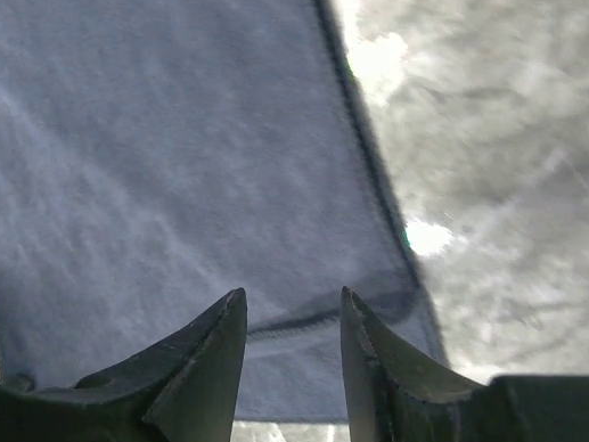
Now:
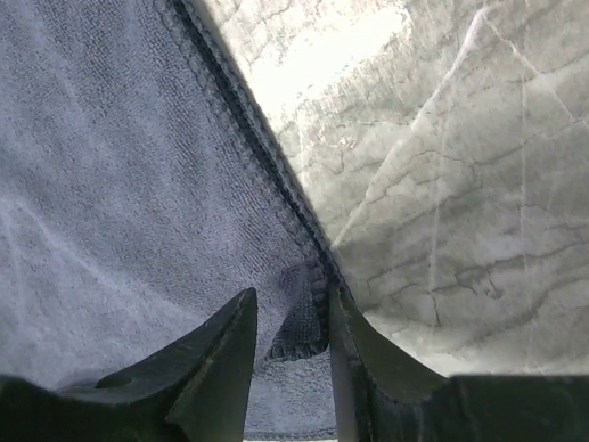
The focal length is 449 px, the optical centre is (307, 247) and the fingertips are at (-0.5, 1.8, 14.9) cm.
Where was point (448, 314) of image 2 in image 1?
[501, 337]
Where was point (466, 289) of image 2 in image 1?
[518, 321]
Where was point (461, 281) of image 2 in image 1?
[515, 315]
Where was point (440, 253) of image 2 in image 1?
[504, 295]
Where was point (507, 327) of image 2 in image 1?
[542, 349]
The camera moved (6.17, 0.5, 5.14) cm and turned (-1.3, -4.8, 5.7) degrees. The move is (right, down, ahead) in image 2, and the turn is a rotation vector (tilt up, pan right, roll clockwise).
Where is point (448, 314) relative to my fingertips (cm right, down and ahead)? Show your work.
In image 1: (501, 337)
Lens distortion: small
With the camera's turn undone = (501, 337) rotated by (1.3, 4.8, -5.7) degrees = (554, 308)
Shift in x = 554 − 448 = 106 px
Pixels from centre = 554 − 307 = 247 px
Depth = (focal length × move right − pixels from centre × move ahead) / shift = (449 × 6.17 − 247 × 5.14) / 106 = (2770.33 − 1269.58) / 106 = 1500.75 / 106 = 14.2 cm
Right of the camera = (x − centre x) × depth / focal length = (448 − 307) × 14.2 / 449 = 4.5 cm
Down from the camera = (y − centre y) × depth / focal length = (314 − 247) × 14.2 / 449 = 2.1 cm
From the fingertips = (right, down, depth) − fingertips = (4.5, 2.1, 14.2) − (-0.5, 1.8, 14.9) = (5.0, 0.3, -0.7) cm
Would closing now pinch that exact spot? no
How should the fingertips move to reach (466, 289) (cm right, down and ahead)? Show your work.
In image 1: (518, 321)
Lens distortion: small
With the camera's turn undone = (518, 321) rotated by (1.3, 4.8, -5.7) degrees = (571, 290)
Shift in x = 571 − 466 = 105 px
Pixels from centre = 571 − 307 = 264 px
Depth = (focal length × move right − pixels from centre × move ahead) / shift = (449 × 6.17 − 264 × 5.14) / 105 = (2770.33 − 1356.96) / 105 = 1413.37 / 105 = 13.5 cm
Right of the camera = (x − centre x) × depth / focal length = (466 − 307) × 13.5 / 449 = 4.8 cm
Down from the camera = (y − centre y) × depth / focal length = (289 − 247) × 13.5 / 449 = 1.3 cm
From the fingertips = (right, down, depth) − fingertips = (4.8, 1.3, 13.5) − (-0.5, 1.8, 14.9) = (5.3, -0.5, -1.4) cm
Would closing now pinch that exact spot? no
